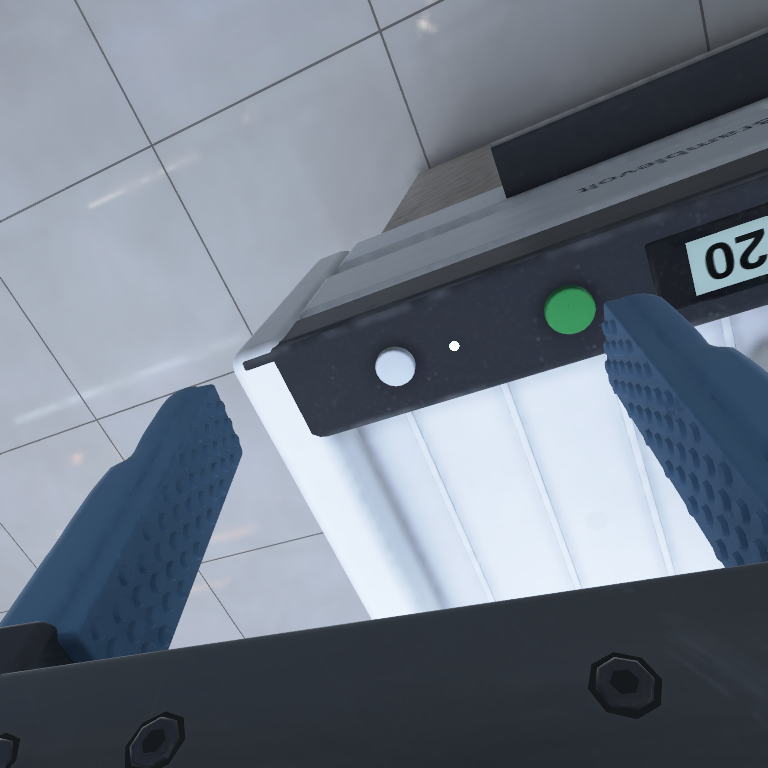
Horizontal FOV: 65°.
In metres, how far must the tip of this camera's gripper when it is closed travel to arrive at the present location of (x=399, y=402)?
0.130

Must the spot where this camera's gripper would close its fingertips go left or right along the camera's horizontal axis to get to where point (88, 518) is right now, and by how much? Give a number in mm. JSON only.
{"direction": "left", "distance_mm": 49}

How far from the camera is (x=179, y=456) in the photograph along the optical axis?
0.334 ft

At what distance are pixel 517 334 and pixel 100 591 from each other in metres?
0.183

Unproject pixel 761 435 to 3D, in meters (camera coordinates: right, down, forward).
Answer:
(0.044, 0.006, 0.070)

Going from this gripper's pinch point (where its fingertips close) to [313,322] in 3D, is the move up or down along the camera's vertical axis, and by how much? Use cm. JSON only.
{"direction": "up", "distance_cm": 2.6}

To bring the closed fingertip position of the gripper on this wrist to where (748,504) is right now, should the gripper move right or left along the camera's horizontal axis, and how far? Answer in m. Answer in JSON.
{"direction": "right", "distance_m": 0.035}

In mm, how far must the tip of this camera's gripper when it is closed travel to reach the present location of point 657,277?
135

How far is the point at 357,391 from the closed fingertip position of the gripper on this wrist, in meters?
0.131

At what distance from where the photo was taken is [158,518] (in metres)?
0.092

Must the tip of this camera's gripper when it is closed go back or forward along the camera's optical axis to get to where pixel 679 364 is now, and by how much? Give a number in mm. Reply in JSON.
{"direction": "back", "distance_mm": 33}

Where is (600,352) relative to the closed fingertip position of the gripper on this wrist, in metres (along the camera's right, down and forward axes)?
(0.078, -0.012, 0.109)

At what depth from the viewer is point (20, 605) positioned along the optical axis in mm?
75

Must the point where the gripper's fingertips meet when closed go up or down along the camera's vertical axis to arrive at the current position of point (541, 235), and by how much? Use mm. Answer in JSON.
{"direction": "up", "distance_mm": 58}

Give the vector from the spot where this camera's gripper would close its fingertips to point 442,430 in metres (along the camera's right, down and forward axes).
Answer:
(0.023, 0.023, 0.167)

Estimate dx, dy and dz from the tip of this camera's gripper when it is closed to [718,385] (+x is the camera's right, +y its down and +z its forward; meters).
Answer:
(0.039, 0.001, -0.041)

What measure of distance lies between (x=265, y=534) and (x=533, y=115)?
56.66 inches

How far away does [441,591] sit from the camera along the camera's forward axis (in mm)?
335

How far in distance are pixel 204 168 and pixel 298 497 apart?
3.217ft

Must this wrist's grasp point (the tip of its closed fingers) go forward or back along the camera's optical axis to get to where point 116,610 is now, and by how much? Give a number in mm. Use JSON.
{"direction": "back", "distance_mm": 44}
